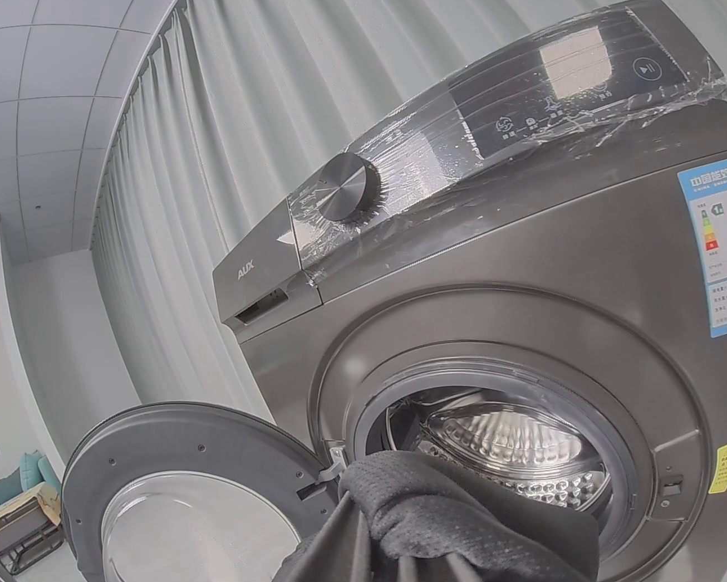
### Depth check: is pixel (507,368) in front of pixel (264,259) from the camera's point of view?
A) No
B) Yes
B

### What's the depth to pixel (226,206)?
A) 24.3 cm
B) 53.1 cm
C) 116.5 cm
C

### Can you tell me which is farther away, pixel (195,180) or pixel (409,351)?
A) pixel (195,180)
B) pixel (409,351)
A

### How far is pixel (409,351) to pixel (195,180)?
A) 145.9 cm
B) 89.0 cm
A

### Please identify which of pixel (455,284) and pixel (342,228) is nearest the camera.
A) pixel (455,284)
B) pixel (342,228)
A

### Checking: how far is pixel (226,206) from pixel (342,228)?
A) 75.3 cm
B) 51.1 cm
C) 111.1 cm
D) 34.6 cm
C

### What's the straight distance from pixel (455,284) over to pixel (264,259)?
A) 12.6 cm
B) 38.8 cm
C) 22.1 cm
C

